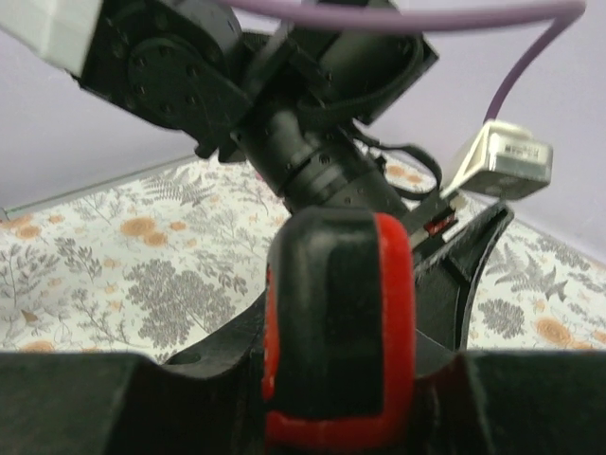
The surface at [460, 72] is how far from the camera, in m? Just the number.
0.668
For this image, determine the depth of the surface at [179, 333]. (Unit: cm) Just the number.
45.0
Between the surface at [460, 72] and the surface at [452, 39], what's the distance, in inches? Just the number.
2.1
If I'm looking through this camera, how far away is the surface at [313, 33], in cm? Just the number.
19.8
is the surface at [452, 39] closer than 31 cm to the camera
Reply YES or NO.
NO
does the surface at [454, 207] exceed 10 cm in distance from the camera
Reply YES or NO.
YES
